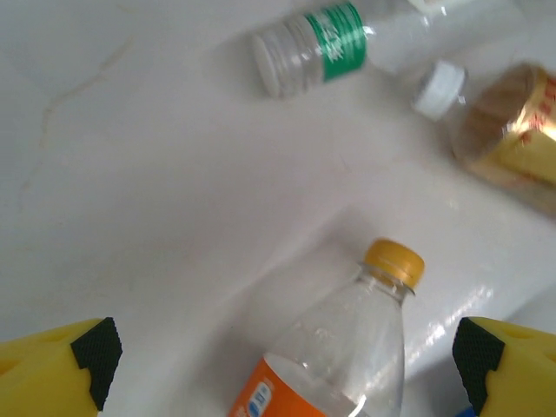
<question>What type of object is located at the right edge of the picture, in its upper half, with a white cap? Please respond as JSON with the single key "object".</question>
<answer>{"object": "bottle"}</answer>
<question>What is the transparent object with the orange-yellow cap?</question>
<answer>A plastic bottle</answer>
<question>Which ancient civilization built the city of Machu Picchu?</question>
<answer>The Inca civilization</answer>
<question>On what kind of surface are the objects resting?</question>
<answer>A smooth, whitish surface</answer>
<question>Which has the larger distance to the camera, the spot at pixel x=361, y=91 or the orange-label bottle located at x=335, y=347?</question>
<answer>It's the spot at pixel x=361, y=91.</answer>
<question>Check whether the distance from the camera to the spot at pixel x=225, y=94 exceeds 10 centimetres. Reply YES or NO.</question>
<answer>YES.</answer>
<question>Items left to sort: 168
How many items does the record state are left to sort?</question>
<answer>There are 168 items left to sort.</answer>
<question>I'd like the distance from the camera to the spot at pixel x=215, y=261. [cm]</question>
<answer>That's 20.9 centimetres.</answer>
